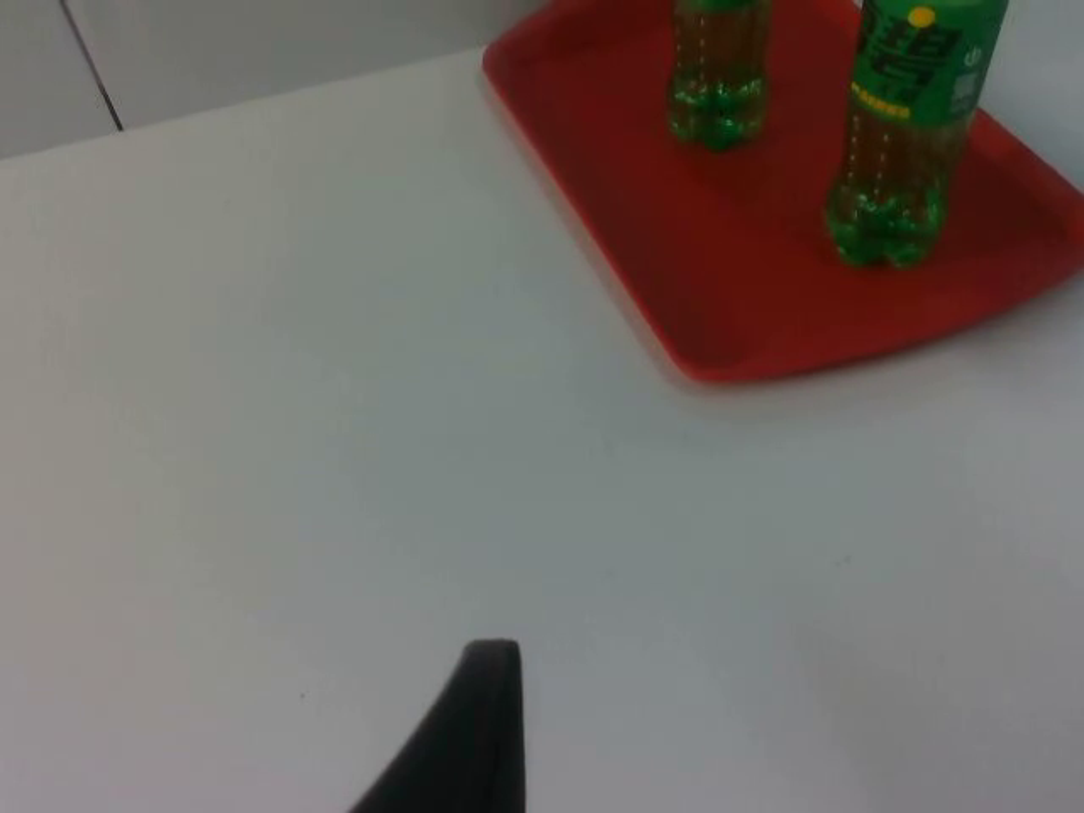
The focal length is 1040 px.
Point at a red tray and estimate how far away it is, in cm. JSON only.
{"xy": [717, 244], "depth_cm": 59.1}
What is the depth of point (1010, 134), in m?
0.618
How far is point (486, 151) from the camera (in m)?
0.667
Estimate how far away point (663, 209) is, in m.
0.615
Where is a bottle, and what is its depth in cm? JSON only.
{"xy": [923, 49], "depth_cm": 47.0}
